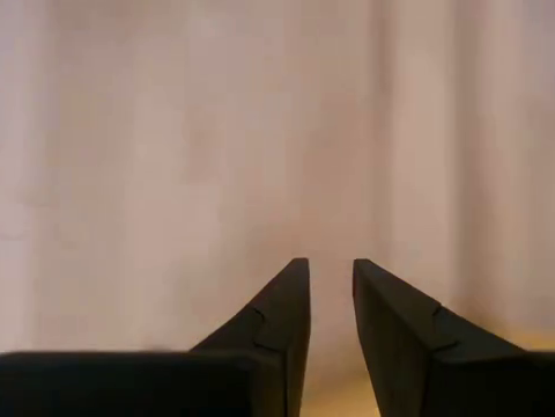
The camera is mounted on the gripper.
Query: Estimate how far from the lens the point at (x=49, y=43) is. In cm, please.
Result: 20.3 cm
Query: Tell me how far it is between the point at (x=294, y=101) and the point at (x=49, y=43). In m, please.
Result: 0.131 m
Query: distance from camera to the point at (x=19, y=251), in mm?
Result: 197 mm
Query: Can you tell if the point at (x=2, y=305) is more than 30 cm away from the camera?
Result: No
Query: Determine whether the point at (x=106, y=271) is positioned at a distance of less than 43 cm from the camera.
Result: Yes
